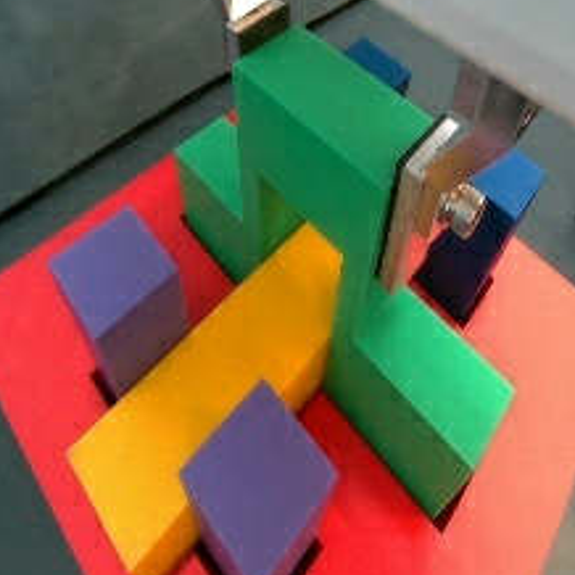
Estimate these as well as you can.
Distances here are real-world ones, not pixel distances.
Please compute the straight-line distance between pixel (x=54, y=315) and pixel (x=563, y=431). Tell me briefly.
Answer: 22.7 cm
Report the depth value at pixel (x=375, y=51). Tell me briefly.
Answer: About 20.0 cm from the camera.
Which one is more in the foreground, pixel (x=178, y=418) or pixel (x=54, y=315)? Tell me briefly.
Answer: Pretty sure it's pixel (x=178, y=418).
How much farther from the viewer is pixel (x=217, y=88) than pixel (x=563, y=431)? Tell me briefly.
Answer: Depth difference is 18.5 cm.
